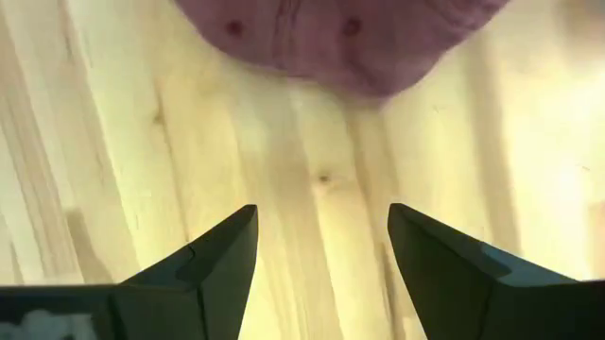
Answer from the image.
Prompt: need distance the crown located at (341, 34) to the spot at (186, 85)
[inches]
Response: Around 4.3 inches.

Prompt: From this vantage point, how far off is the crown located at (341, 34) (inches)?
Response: Around 7.7 inches.

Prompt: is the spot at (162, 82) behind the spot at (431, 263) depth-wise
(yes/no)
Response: Yes.

